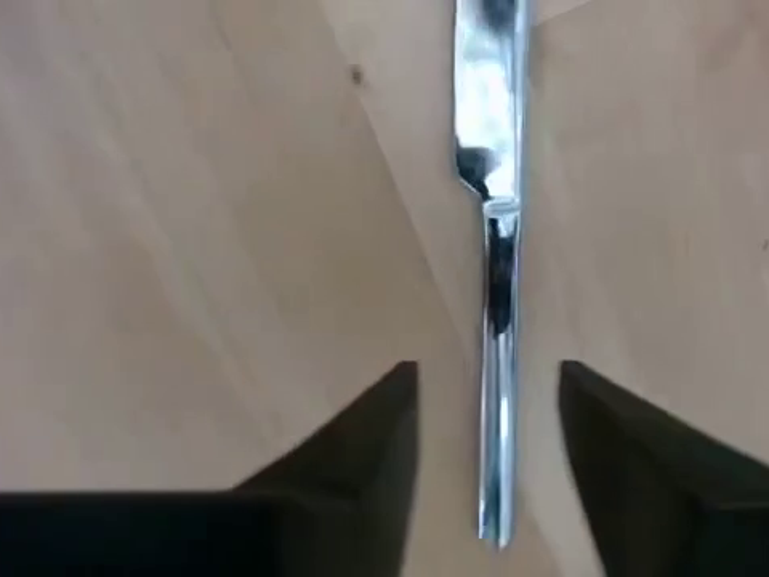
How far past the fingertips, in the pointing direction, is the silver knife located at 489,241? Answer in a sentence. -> The axial distance from the jaws to the silver knife located at 489,241 is 5.6 cm.
